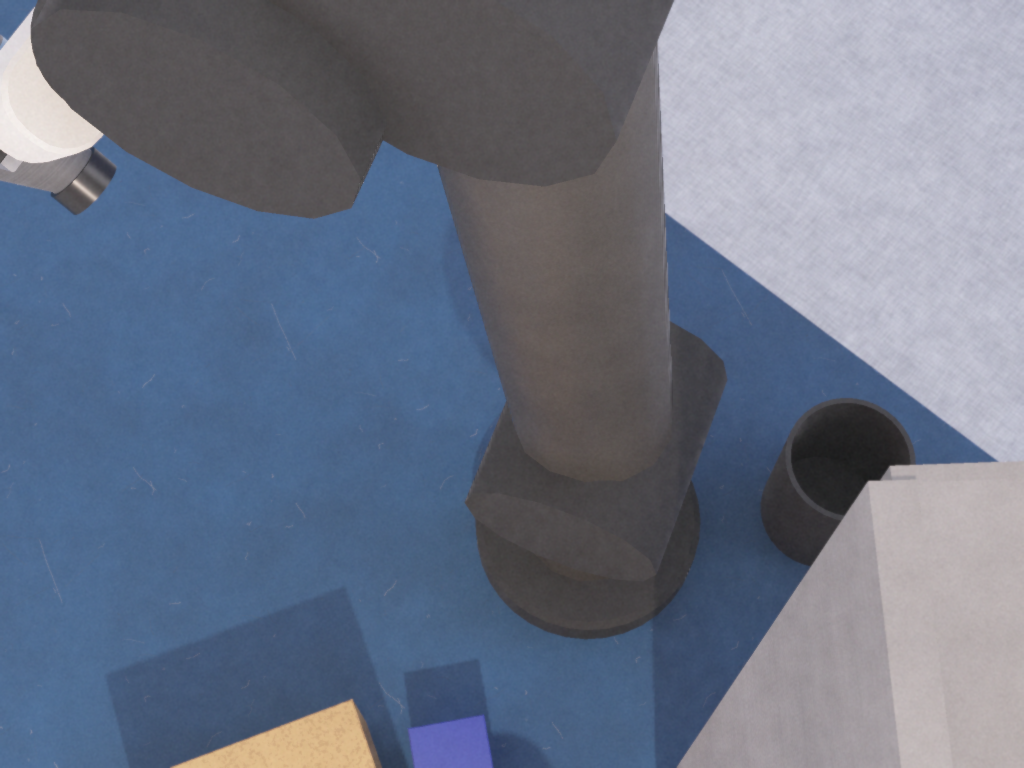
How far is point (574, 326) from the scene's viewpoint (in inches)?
24.45

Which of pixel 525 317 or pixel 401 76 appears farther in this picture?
pixel 525 317

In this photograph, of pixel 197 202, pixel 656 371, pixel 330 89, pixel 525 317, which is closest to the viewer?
pixel 330 89

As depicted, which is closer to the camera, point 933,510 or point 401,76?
point 933,510

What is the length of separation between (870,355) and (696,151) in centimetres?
33.1

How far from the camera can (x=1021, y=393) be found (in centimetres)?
190.8

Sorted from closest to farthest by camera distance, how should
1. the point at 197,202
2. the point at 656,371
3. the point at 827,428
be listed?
the point at 656,371 < the point at 827,428 < the point at 197,202

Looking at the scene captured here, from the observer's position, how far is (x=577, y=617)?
3.149 ft

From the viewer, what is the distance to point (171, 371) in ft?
3.454

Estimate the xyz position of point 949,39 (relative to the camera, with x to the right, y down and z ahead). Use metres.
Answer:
(0.551, -0.434, 2.072)

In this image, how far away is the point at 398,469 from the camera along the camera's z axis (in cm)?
102.9

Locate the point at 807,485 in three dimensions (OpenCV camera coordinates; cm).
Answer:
(18.3, 6.3, 101.9)

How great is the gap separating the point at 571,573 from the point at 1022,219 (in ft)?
4.002

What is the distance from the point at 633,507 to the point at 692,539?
0.195 metres

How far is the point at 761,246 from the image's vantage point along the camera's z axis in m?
1.975

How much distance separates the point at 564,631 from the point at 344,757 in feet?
0.526

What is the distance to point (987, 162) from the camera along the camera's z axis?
201.2 centimetres

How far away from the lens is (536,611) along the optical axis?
963 mm

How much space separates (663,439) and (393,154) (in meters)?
0.394

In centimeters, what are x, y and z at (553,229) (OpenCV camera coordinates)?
(1.4, -5.1, 54.8)

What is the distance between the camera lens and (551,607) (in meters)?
0.962

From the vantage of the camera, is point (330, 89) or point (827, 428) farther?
point (827, 428)

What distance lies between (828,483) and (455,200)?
52.0 cm
